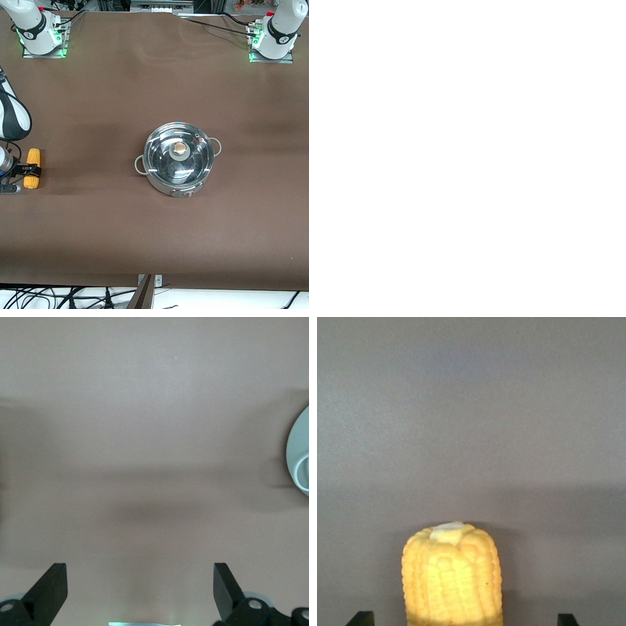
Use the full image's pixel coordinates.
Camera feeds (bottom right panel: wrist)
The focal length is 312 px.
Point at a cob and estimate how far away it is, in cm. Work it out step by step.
Position in the image: (453, 610)
Endpoints: (406, 612), (501, 609)
Apparent size = sqrt((501 - 406)**2 + (612 - 609)**2) = 95 px
True size ~ 4.7 cm
Distance = focal length * true size / apparent size = 312 * 4.7 / 95 = 15.4 cm
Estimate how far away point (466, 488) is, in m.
0.18
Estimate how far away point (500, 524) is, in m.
0.18
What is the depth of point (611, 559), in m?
0.18
